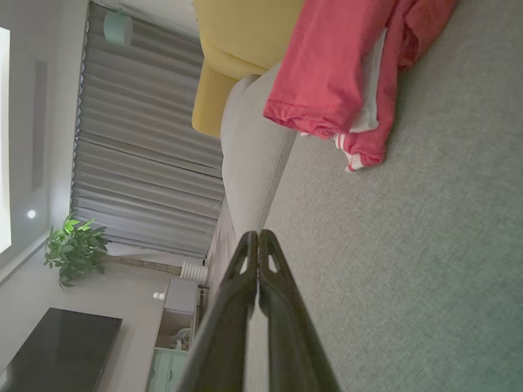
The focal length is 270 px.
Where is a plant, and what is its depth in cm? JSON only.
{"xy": [74, 243], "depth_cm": 307.3}
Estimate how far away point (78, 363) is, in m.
2.231
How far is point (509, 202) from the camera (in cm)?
10.9
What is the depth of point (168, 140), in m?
3.515
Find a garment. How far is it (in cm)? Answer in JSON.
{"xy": [314, 99], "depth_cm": 21.7}
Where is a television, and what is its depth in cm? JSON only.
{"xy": [58, 362], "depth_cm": 218.9}
